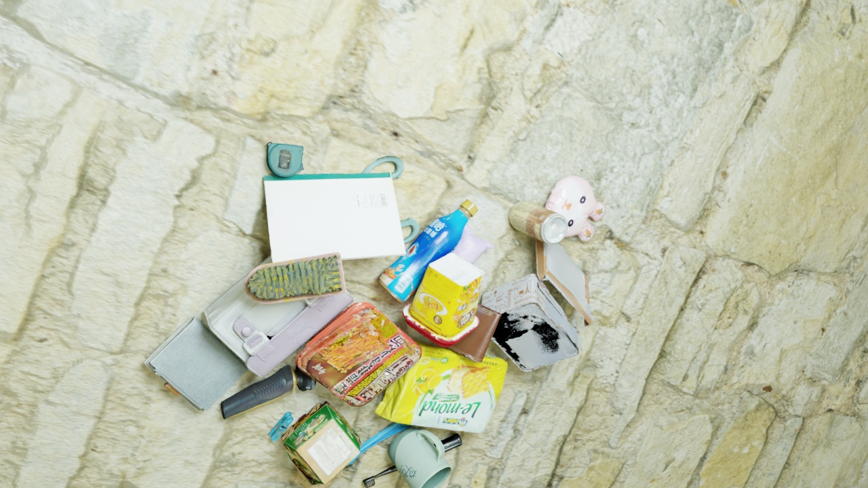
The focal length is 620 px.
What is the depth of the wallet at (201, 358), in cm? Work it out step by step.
Edges: (167, 339), (223, 394)
Physical span across the view ≈ 12.7 cm
Span in pixels = √((223 - 167)² + (394 - 339)²) = 78 px
Depth = focal length · physical span / span in pixels = 620 · 12.7 / 78 = 100.9 cm
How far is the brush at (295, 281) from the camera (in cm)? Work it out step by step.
Edges: (244, 288), (343, 272)
Physical span across the view ≈ 14.8 cm
Span in pixels = √((343 - 244)² + (288 - 272)²) = 100 px
Depth = focal length · physical span / span in pixels = 620 · 14.8 / 100 = 91.8 cm
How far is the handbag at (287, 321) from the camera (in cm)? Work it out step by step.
Edges: (250, 370), (344, 290)
Physical span across the view ≈ 20.0 cm
Span in pixels = √((344 - 250)² + (370 - 290)²) = 123 px
Depth = focal length · physical span / span in pixels = 620 · 20.0 / 123 = 100.8 cm
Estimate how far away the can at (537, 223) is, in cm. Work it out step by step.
Edges: (509, 211), (566, 233)
Physical span across the view ≈ 11.3 cm
Span in pixels = √((566 - 509)² + (233 - 211)²) = 61 px
Depth = focal length · physical span / span in pixels = 620 · 11.3 / 61 = 114.9 cm
